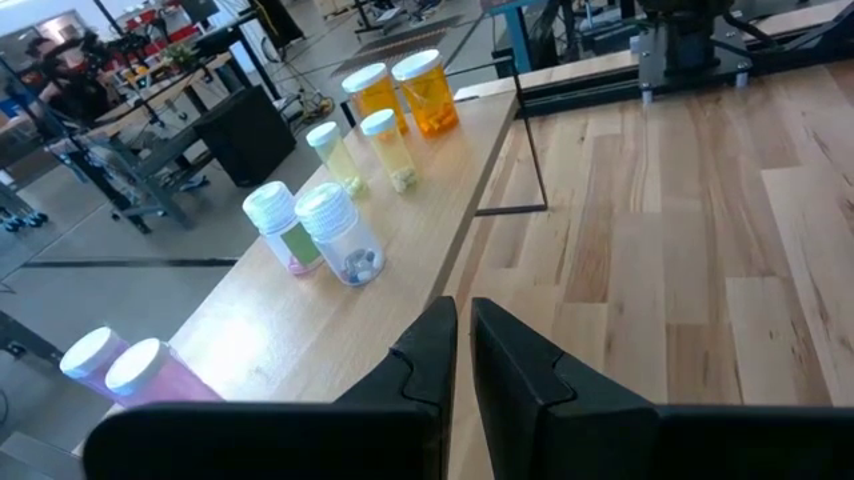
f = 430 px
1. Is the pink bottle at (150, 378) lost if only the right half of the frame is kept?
yes
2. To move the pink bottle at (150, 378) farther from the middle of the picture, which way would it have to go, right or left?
left
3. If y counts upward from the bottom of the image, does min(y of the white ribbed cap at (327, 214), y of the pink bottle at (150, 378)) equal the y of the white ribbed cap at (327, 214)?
no
